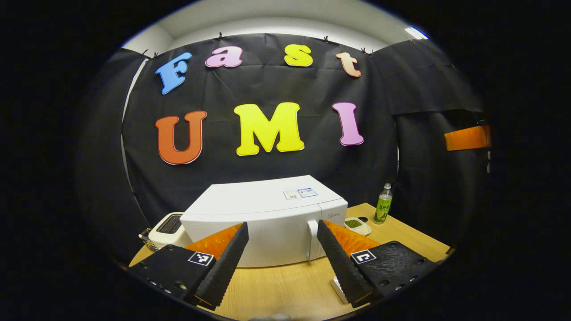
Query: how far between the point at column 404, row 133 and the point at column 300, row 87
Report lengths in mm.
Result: 730
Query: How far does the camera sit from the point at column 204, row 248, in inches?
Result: 3.2
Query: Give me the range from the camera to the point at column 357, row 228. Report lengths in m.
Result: 0.459
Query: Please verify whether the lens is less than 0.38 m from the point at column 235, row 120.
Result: No.
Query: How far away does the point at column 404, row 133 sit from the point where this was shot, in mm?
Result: 655
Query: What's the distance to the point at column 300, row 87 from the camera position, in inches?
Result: 27.1
